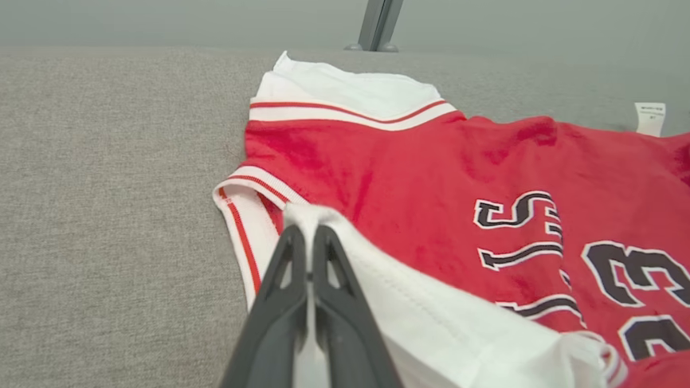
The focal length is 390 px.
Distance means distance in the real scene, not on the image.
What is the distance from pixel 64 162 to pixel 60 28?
0.466 metres

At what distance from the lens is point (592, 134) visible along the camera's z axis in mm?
320

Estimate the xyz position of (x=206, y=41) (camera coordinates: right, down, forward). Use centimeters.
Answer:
(-22.2, -24.5, 61.8)

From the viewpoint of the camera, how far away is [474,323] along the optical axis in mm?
121

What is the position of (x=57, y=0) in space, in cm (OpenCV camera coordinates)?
(-39.8, -27.0, 50.9)

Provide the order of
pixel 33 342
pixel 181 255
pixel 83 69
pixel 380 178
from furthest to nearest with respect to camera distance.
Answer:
pixel 83 69 > pixel 380 178 > pixel 181 255 > pixel 33 342

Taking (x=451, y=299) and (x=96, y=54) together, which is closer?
(x=451, y=299)

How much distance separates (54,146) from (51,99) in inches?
2.22

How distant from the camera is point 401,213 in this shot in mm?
225

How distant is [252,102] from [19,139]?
143 millimetres

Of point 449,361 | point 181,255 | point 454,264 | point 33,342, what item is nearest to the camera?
point 449,361

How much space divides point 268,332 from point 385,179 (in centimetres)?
18.0

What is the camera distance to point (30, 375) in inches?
5.34

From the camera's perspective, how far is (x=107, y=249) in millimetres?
178

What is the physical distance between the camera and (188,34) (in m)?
0.600

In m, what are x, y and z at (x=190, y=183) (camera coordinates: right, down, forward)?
(-0.088, -0.006, 0.218)

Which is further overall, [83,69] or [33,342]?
[83,69]

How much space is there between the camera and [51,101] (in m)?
0.250

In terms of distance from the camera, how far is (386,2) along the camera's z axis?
2.230 ft

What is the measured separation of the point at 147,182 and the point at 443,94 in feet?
0.846

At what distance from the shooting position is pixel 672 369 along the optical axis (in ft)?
0.594

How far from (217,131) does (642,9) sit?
3.187 feet

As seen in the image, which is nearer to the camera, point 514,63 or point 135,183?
point 135,183
